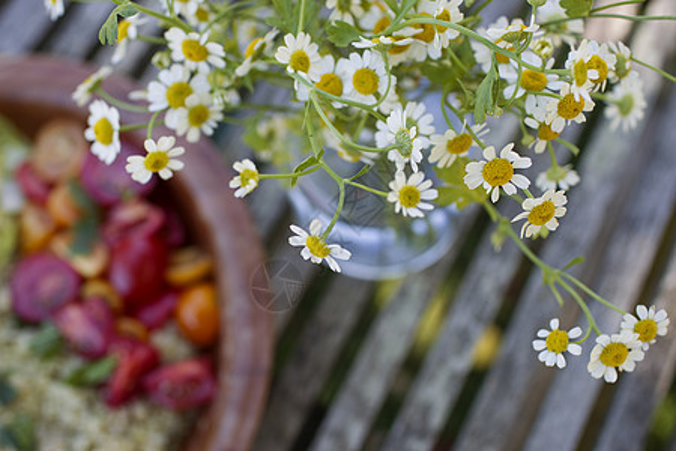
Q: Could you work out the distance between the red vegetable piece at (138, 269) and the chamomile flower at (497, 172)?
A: 8.3 inches
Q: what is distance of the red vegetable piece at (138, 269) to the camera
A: 17.5 inches
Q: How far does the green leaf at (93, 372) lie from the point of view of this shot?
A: 17.0 inches
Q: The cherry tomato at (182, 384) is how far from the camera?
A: 16.7 inches
